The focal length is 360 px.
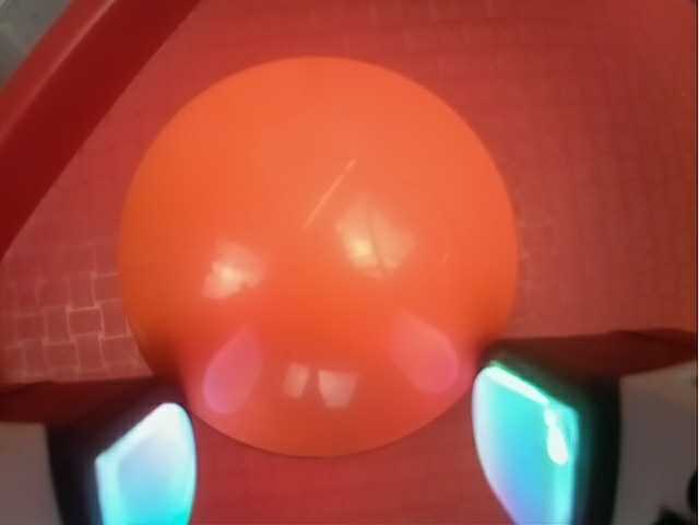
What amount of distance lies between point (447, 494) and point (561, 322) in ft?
0.186

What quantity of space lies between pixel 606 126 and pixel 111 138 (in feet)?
0.462

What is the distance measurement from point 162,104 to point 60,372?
0.077m

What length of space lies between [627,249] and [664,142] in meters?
0.037

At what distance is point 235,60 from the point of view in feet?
0.314

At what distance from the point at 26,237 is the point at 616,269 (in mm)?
165

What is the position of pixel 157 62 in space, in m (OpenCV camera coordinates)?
(-0.048, -0.056, 0.095)

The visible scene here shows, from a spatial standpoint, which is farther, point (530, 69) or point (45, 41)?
point (530, 69)

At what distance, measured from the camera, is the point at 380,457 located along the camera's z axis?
3.69 inches

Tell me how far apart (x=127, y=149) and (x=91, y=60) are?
0.90 inches

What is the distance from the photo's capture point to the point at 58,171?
0.092 m

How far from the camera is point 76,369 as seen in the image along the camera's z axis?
9.2 centimetres

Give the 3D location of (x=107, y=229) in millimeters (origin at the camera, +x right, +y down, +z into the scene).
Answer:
(-60, -10, 93)

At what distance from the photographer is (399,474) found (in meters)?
0.094

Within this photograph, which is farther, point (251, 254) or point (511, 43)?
point (511, 43)

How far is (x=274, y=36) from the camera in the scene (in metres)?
0.096

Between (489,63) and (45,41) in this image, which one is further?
(489,63)

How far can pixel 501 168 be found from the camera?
98 mm

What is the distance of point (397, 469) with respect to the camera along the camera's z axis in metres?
0.094

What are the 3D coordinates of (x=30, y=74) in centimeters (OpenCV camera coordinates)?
(-7.2, -4.6, 7.7)

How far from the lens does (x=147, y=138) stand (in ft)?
0.310
